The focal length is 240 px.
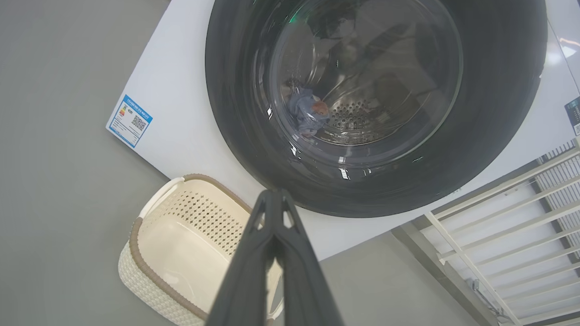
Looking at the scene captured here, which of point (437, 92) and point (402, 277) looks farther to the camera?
point (402, 277)

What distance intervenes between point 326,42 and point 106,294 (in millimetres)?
546

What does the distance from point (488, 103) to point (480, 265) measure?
5.770ft

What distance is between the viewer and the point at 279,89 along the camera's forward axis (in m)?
0.43

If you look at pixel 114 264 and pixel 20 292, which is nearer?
pixel 20 292

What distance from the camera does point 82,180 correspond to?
1.457 feet

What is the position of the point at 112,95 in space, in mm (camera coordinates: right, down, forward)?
(-463, -178, 611)

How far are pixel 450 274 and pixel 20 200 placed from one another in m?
2.10

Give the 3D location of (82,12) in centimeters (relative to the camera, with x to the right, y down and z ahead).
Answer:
(-64.0, -47.0, 70.5)

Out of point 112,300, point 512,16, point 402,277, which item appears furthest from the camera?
point 402,277

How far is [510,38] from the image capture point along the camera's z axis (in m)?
0.30

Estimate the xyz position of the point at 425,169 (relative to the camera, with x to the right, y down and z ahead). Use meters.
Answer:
(0.235, 0.011, 0.422)

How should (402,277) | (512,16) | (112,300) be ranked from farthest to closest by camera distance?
(402,277) > (112,300) > (512,16)

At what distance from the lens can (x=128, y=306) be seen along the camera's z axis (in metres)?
0.38

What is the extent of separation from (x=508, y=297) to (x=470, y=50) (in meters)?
2.12

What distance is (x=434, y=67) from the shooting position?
37.2 cm

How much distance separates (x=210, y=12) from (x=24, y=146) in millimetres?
412

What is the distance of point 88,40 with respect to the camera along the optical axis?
0.66 m

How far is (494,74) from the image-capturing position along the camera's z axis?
333mm

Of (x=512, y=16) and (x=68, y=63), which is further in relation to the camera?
(x=68, y=63)

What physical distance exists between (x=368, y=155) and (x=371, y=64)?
6.42 inches

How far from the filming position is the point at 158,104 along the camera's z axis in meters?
0.47

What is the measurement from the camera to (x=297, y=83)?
16.98 inches
